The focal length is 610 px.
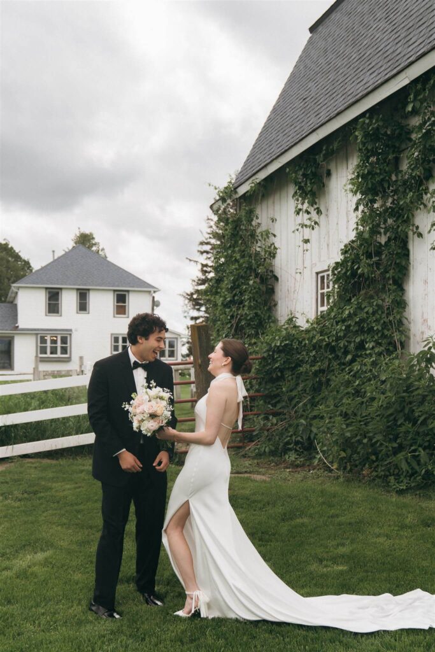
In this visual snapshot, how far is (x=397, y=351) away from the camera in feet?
29.9

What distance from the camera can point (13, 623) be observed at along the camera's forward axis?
4.22 m

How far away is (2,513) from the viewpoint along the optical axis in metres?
7.11

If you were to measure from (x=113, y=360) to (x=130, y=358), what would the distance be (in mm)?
160

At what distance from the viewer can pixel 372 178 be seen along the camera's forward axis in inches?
371

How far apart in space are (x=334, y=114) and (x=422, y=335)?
13.1ft

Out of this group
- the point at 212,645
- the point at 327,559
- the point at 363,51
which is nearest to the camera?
the point at 212,645

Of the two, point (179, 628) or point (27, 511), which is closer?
point (179, 628)

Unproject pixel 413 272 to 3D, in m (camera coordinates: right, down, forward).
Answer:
(2.93, -0.81, 9.18)

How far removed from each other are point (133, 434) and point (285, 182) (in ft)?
30.4

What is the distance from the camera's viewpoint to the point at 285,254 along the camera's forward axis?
12.8 meters

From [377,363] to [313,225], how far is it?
3504mm

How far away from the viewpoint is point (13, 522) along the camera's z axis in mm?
6742

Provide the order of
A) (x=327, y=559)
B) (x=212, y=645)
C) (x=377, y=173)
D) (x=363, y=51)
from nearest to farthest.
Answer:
(x=212, y=645) < (x=327, y=559) < (x=377, y=173) < (x=363, y=51)

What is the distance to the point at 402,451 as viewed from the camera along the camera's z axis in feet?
26.0

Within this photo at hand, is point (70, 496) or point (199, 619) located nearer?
point (199, 619)

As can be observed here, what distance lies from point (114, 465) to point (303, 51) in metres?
14.3

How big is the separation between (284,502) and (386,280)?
4000 millimetres

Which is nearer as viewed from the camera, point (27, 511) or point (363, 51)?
point (27, 511)

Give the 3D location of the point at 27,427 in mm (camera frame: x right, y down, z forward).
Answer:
(-3271, 1751, 10562)

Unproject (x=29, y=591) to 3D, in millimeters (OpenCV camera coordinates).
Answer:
(-1467, 2071, 4785)

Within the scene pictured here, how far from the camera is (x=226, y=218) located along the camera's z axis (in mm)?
14242

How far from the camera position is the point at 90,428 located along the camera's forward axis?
35.2 ft
